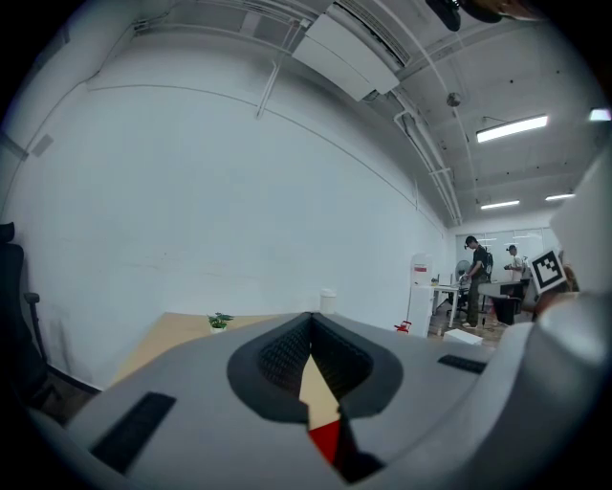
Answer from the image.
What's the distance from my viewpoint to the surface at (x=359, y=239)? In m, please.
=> 1.220 metres.
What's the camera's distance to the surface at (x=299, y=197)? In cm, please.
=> 92.5 centimetres.
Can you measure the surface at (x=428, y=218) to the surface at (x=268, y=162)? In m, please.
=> 3.320 metres.
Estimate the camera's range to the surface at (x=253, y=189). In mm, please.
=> 769 millimetres.
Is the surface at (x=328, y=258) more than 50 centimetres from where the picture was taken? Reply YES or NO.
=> YES.
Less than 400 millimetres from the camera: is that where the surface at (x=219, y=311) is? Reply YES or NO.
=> NO.
